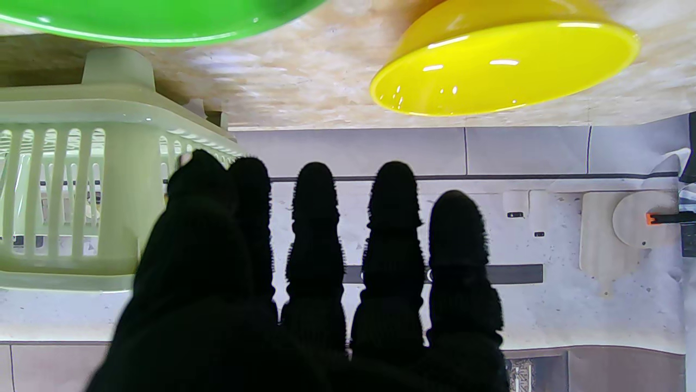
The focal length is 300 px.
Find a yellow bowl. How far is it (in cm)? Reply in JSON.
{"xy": [493, 55], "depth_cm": 21.1}
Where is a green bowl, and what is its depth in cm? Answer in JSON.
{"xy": [129, 22], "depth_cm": 12.1}
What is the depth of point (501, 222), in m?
0.562
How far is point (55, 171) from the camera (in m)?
0.229
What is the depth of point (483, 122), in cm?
48.1
